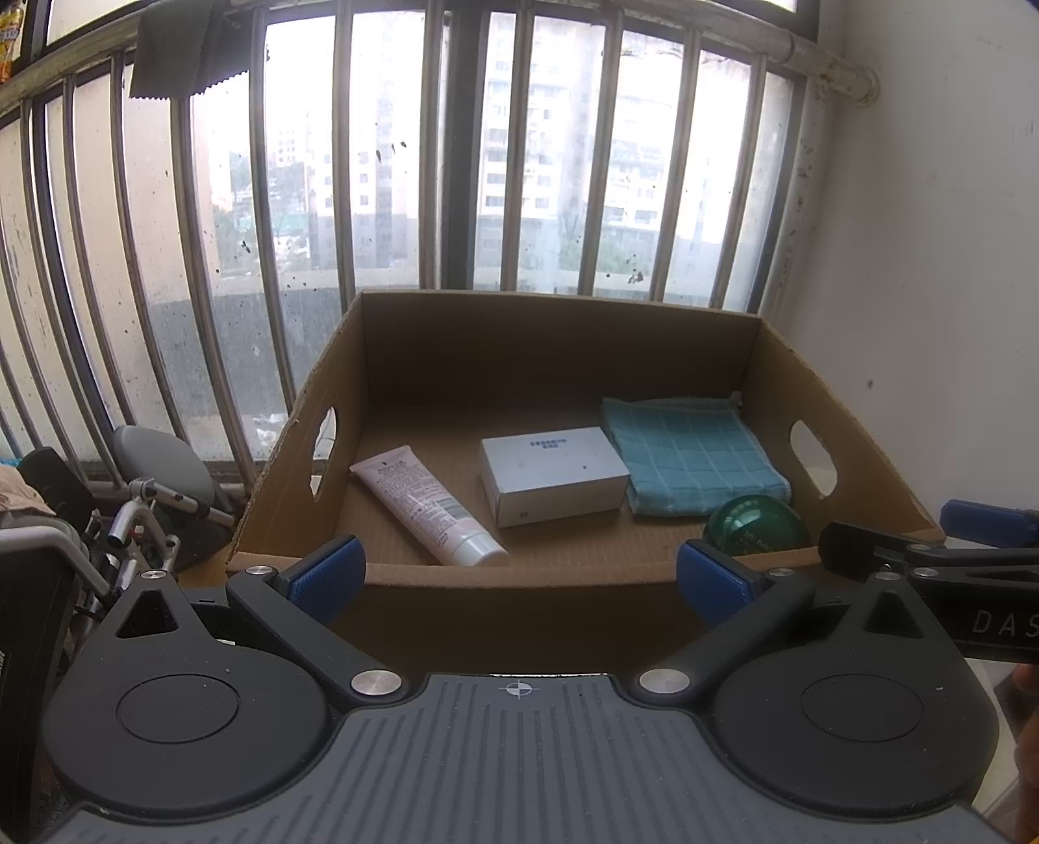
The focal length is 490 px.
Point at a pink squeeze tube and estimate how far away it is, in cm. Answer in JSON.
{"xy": [429, 504], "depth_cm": 33.9}
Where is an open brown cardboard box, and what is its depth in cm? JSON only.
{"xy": [416, 364], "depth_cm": 42.9}
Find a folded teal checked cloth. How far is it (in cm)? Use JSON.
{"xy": [689, 455], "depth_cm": 43.8}
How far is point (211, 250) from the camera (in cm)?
57.7
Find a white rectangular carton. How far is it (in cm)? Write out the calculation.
Position in the image: (552, 474)
Edge pixels: (549, 431), (561, 518)
Size in pixels = √((561 − 549)² + (518 − 431)²) = 88 px
Actual size ≈ 6.8 cm
Distance = focal length × actual size / size in pixels = 490 × 6.8 / 88 = 37.9 cm
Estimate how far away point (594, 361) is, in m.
0.439
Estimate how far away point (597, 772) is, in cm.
4.7
